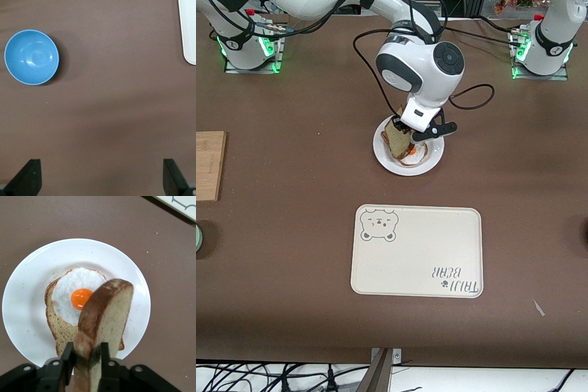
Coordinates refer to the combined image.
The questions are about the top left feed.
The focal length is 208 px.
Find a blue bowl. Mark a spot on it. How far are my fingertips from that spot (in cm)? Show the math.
Where the fingertips would meet: pixel (102, 163), depth ≈ 16.4 cm
Blue bowl: pixel (31, 56), depth ≈ 55.2 cm
Ahead = object depth − fingertip depth = 55.2 − 16.4 = 38.8 cm
Right of the fingertips ≈ -21.6 cm
Down from the fingertips ≈ -13.8 cm
Straight-line distance = √(ahead² + right² + down²) = √(38.8² + (-21.6)² + (-13.8)²) = 46.5 cm
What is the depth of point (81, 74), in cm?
55.7
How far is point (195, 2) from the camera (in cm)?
52.3
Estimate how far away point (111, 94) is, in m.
0.56
